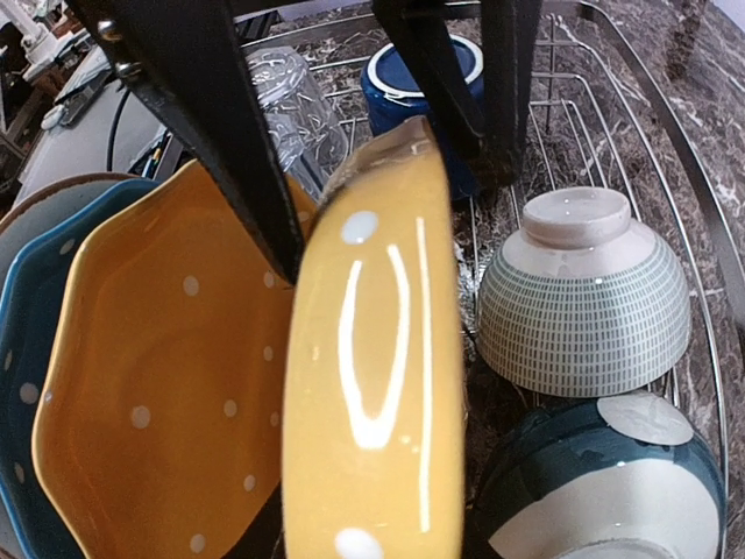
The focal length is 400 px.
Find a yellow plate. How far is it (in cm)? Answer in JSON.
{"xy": [374, 425], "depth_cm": 4.9}
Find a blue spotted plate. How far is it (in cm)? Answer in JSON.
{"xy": [37, 274], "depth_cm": 10.3}
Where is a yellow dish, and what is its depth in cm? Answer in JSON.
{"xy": [156, 441], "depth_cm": 10.6}
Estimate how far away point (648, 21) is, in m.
0.341
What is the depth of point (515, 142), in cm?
8.5
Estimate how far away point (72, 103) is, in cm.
60.2
